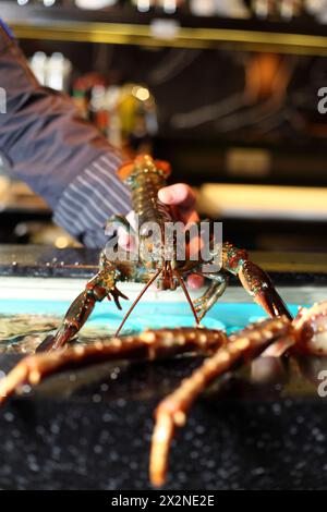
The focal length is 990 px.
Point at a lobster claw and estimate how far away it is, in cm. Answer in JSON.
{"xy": [263, 290], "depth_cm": 108.7}
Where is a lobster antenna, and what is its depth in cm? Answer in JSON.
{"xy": [137, 300], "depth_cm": 108.6}
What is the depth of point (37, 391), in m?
0.845
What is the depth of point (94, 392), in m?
0.848
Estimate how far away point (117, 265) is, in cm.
115.0
